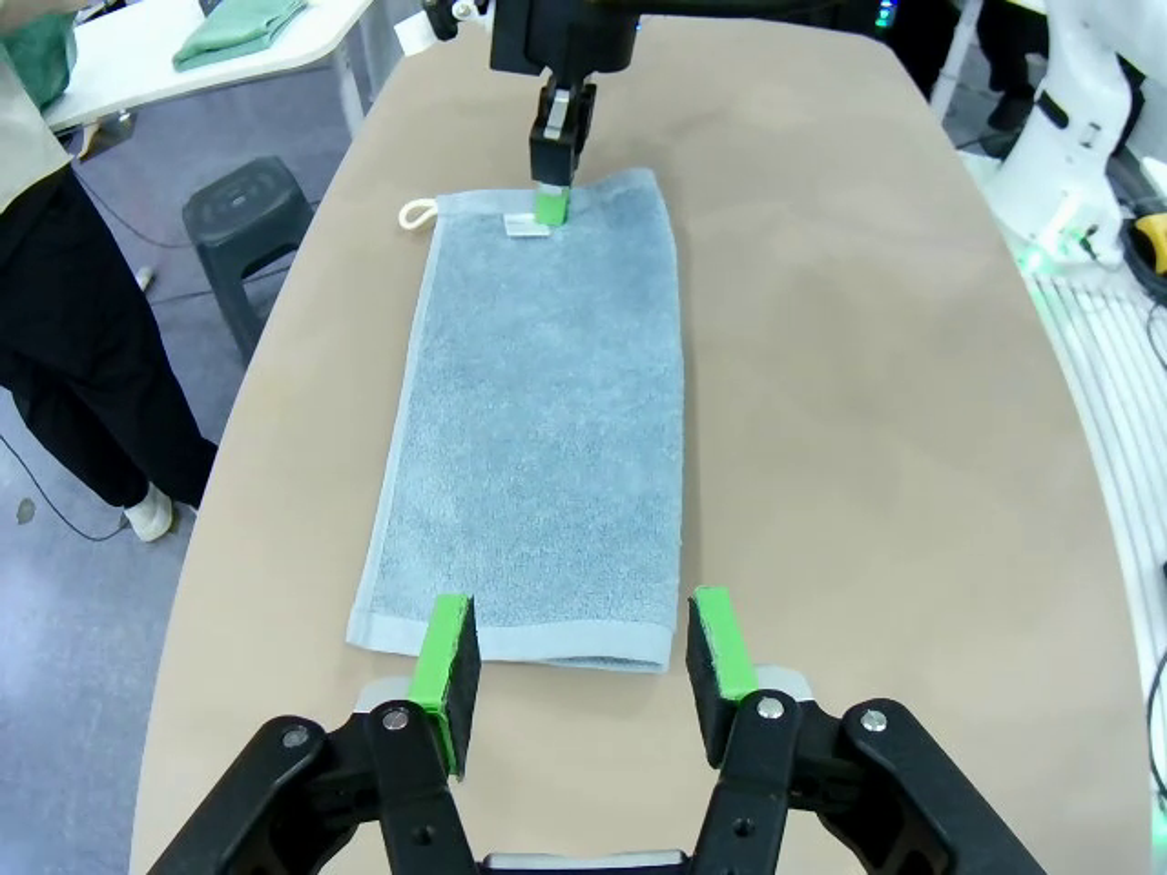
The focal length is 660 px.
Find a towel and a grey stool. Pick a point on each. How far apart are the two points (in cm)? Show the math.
Towel: pixel (533, 487), depth: about 36.9 cm
Grey stool: pixel (248, 217), depth: about 121.6 cm
Difference across the image: about 84.5 cm
Depth difference = 121.6 - 36.9 = 84.7 cm
Distance = sqrt(difference across the image^2 + depth difference^2) = sqrt(84.5^2 + 84.7^2) = 119.6 cm
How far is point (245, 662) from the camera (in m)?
0.32
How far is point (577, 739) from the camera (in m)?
0.30
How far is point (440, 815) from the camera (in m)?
0.08
